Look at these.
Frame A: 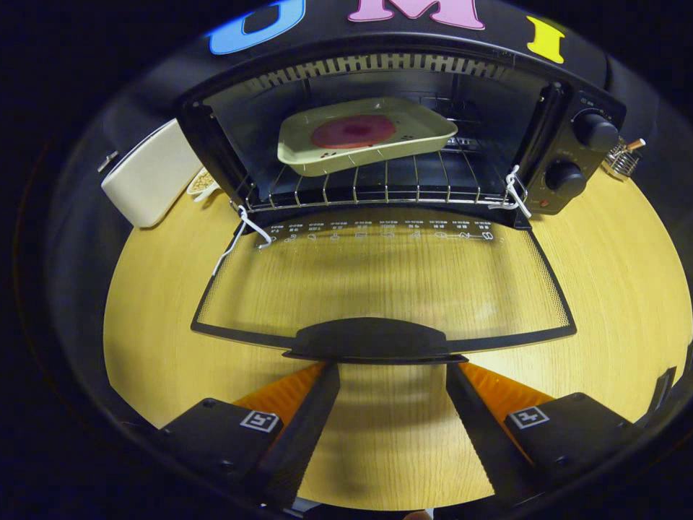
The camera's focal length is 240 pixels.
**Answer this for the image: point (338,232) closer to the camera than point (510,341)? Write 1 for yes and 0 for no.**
0

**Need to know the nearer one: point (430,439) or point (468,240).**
That would be point (430,439).

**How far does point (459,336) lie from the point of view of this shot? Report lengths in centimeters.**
Close to 15.0cm.

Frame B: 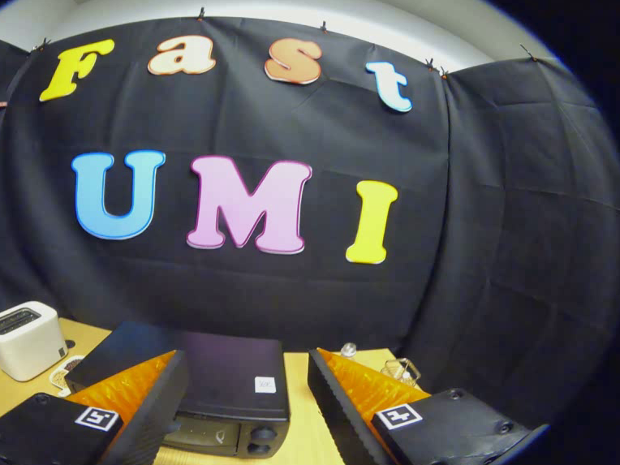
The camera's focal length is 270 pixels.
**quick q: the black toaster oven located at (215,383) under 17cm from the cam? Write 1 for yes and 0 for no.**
0

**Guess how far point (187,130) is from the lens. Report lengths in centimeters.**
Approximately 63.4cm.

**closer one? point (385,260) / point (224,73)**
Point (224,73) is closer.

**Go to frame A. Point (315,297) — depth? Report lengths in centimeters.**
Looks like 18.7cm.

